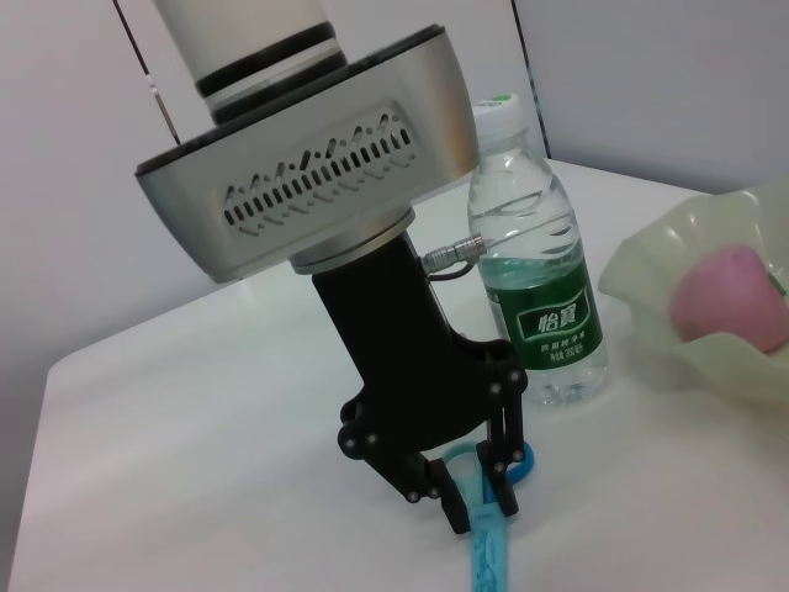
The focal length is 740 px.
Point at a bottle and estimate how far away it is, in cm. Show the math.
Pixel: (536, 270)
Edges: (494, 97), (563, 404)
Apparent span = sqrt((563 - 494)**2 + (404 - 97)**2) = 315 px
Real span ~ 18.0 cm
Distance from the camera = focal length * real span / apparent span = 740 * 18.0 / 315 = 42.3 cm
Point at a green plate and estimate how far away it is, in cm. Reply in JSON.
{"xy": [652, 265], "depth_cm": 47.2}
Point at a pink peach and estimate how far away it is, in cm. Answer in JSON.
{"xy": [735, 296], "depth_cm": 41.1}
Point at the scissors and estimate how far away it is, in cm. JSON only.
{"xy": [487, 554], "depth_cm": 34.9}
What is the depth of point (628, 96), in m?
0.735
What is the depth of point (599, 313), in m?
0.527
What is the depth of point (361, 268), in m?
0.289
